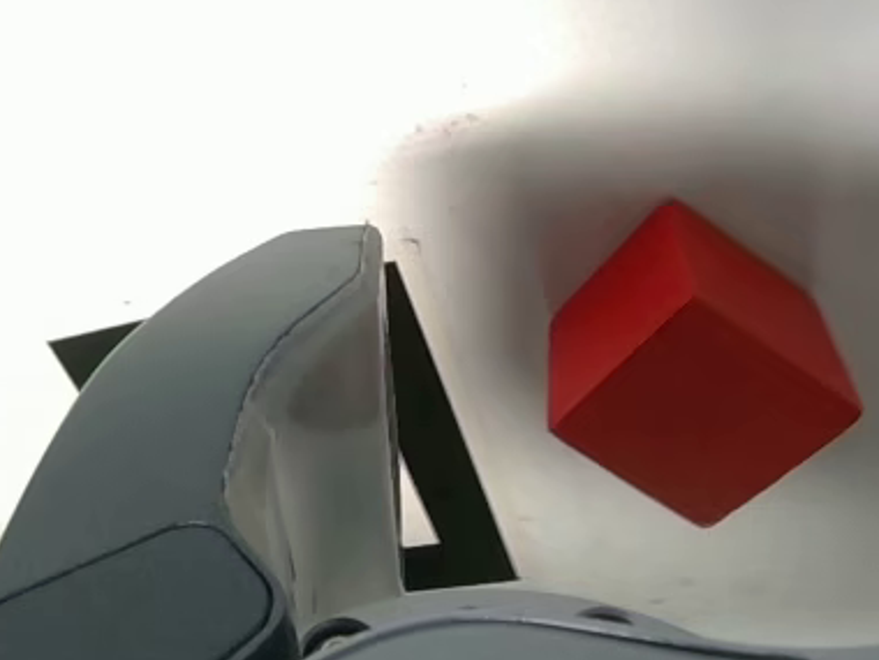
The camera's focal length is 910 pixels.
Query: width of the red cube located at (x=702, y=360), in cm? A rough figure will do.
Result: 5 cm
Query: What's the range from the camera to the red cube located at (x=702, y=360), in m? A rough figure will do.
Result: The depth is 0.16 m.
